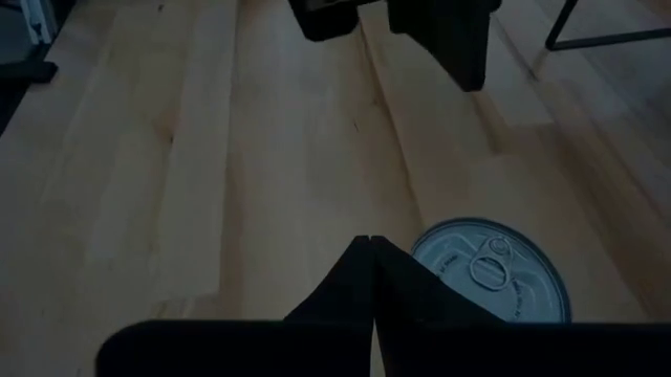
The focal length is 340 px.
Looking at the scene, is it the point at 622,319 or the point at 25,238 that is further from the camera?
the point at 25,238

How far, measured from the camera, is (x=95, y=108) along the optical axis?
1.005 feet

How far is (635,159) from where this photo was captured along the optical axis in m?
0.259

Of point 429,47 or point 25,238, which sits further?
point 25,238

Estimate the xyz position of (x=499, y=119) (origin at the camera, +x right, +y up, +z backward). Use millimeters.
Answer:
(136, 60, -286)

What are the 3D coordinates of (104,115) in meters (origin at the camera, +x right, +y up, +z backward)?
(-0.209, 0.067, -0.300)

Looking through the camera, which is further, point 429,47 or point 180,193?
point 180,193

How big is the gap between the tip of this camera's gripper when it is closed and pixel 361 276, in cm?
3.5

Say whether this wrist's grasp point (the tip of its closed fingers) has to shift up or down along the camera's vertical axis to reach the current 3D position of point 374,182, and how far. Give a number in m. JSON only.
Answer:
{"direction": "up", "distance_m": 0.025}

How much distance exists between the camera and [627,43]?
1.118 feet

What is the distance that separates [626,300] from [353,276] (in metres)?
0.215

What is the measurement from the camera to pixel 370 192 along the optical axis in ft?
0.814

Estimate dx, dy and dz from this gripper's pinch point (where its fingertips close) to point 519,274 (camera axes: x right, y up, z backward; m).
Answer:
(0.084, -0.026, -0.068)

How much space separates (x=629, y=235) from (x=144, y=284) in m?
0.318

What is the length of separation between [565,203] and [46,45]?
51.5 cm

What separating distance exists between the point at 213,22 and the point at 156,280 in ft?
0.981

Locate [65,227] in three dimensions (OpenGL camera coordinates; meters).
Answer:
(-0.193, -0.026, -0.237)

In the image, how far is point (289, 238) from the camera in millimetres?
229

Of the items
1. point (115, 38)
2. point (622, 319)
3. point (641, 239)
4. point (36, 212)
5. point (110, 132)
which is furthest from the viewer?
point (115, 38)

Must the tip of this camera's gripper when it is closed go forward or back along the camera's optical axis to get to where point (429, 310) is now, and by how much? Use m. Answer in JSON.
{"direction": "back", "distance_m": 0.049}

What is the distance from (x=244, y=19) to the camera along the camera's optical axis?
1.253 feet

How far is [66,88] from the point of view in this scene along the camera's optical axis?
1.058 feet

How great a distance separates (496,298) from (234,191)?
0.604 feet

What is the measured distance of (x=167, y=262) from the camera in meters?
0.221

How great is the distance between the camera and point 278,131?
0.284 metres

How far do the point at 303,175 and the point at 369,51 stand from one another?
16.5 cm

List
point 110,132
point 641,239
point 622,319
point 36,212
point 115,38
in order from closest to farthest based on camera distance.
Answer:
point 622,319, point 641,239, point 36,212, point 110,132, point 115,38
